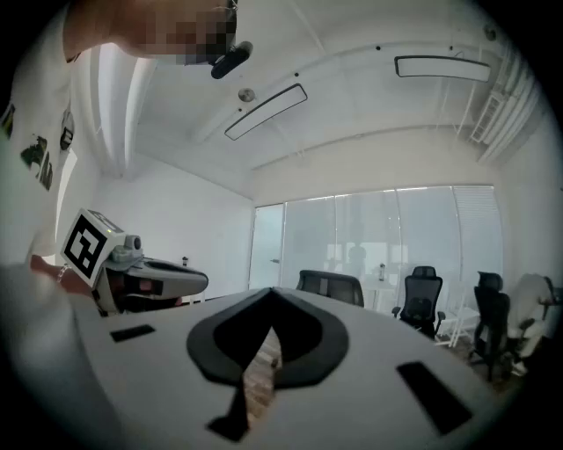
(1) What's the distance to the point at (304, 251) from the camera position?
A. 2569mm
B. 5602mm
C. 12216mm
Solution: A
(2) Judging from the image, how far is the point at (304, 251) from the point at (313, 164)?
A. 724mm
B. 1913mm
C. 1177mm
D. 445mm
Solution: B
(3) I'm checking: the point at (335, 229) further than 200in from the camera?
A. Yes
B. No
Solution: B
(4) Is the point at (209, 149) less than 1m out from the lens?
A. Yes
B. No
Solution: B
